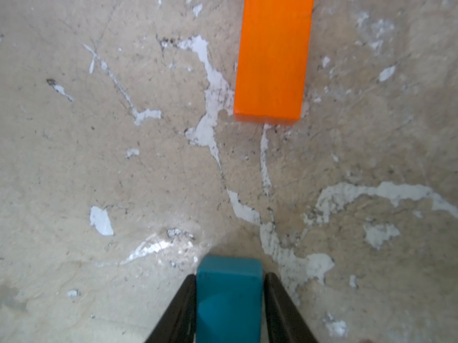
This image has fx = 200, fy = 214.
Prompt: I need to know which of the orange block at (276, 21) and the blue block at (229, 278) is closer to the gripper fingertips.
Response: the blue block

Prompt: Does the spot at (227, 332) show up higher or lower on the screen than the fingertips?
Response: lower

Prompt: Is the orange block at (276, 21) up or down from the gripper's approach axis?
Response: up

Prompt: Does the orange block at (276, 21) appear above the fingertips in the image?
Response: yes

